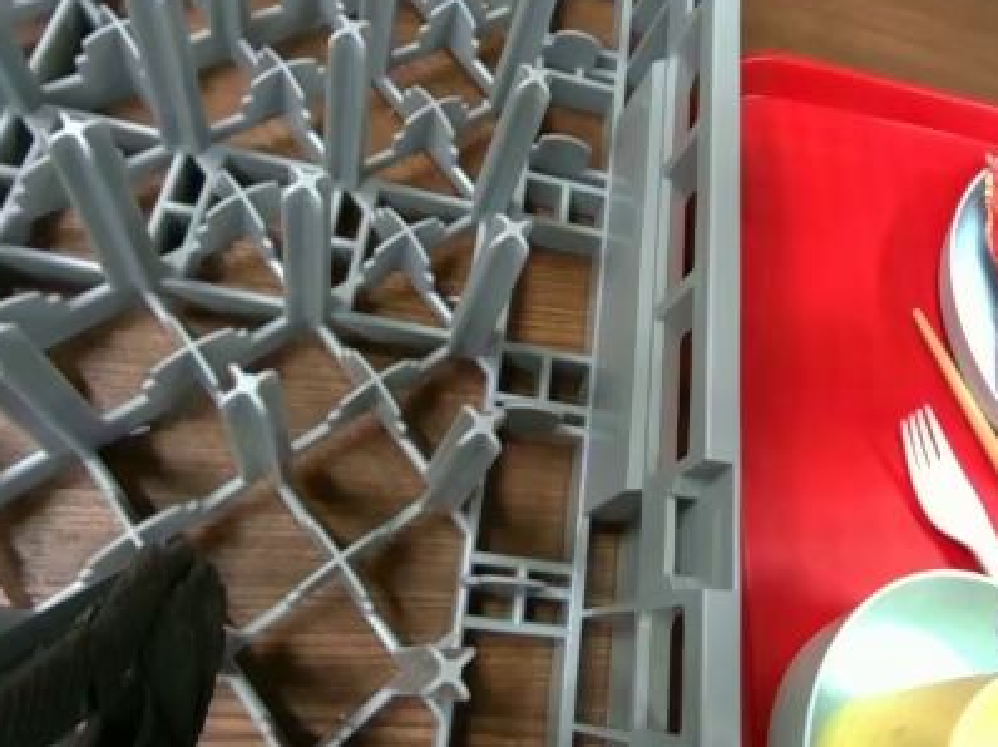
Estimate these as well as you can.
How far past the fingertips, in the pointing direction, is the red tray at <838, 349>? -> about 227 mm
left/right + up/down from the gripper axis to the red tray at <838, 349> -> 94 mm to the right, 96 mm down
